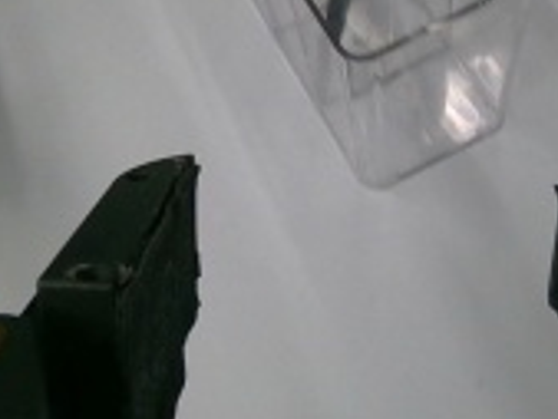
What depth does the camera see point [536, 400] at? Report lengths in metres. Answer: 0.226 m.
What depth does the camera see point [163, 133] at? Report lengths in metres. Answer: 0.285 m.
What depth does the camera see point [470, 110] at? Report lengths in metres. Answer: 0.240 m.
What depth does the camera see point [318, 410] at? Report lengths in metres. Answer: 0.236 m.
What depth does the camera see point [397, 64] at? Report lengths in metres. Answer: 0.190 m.
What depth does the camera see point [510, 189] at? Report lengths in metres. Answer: 0.254 m.
